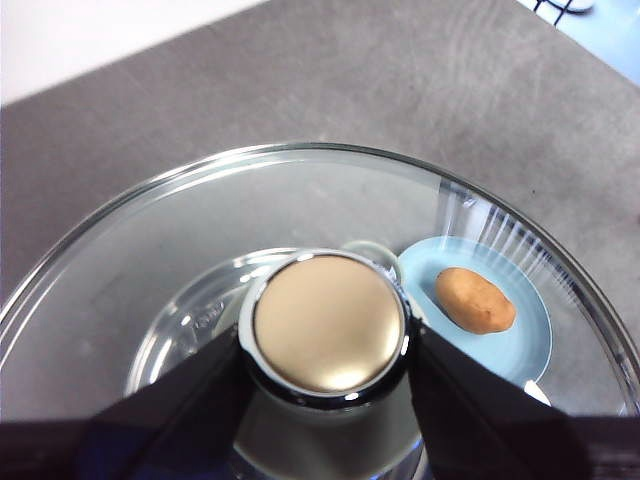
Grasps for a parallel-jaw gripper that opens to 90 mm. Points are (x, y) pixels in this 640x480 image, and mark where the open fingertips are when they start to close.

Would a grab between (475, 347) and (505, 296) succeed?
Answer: Yes

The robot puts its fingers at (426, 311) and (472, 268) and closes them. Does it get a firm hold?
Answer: Yes

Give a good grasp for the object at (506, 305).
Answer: [[434, 319], [456, 263]]

